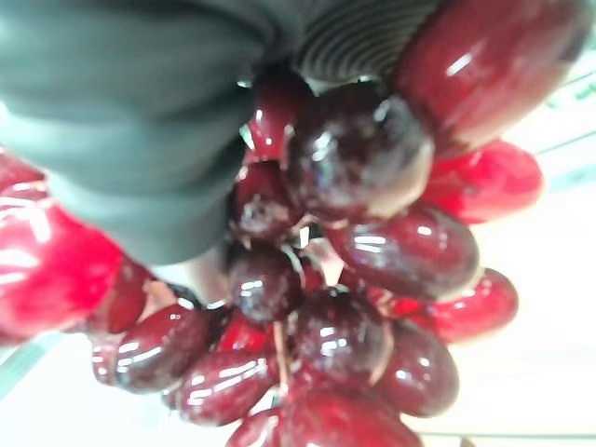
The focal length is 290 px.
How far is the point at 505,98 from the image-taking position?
4.9 centimetres

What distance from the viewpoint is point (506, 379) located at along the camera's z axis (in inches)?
12.35

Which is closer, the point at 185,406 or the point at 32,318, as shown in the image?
the point at 32,318

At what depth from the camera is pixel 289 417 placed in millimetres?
72

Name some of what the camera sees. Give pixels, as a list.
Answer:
- grapes [346,280]

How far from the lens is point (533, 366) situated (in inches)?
12.09

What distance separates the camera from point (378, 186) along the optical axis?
55 millimetres

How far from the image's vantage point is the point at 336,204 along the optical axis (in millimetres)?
60

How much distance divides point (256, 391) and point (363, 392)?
0.03 m

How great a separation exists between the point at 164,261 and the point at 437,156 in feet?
0.20

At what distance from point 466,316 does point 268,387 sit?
0.06 metres

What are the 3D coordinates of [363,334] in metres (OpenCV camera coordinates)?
(0.019, 0.023, 0.069)

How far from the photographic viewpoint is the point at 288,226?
0.252ft

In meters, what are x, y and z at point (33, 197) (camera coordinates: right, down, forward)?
(-0.066, -0.011, 0.078)

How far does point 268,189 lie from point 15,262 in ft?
0.19

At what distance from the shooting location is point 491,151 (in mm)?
75

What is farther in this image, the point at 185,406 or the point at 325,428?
the point at 185,406
